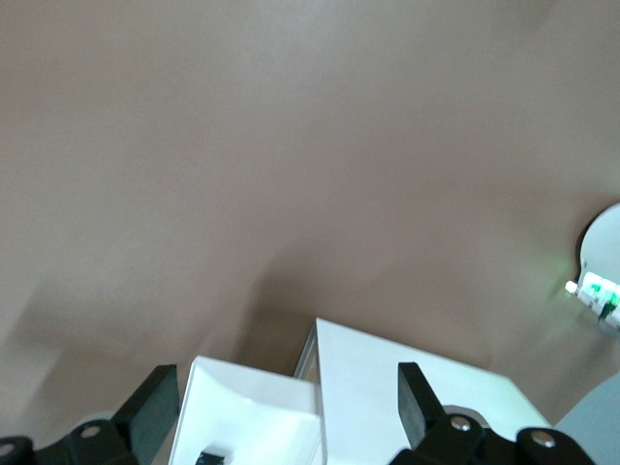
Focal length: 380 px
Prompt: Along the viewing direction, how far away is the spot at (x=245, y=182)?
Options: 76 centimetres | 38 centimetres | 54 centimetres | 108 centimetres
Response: 54 centimetres

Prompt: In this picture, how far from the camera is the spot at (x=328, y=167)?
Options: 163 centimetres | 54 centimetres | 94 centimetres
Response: 54 centimetres

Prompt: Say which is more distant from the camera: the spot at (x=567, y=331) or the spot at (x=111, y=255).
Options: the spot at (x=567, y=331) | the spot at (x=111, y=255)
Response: the spot at (x=567, y=331)

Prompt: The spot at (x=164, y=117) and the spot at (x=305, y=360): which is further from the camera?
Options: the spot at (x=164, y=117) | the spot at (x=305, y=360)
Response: the spot at (x=305, y=360)

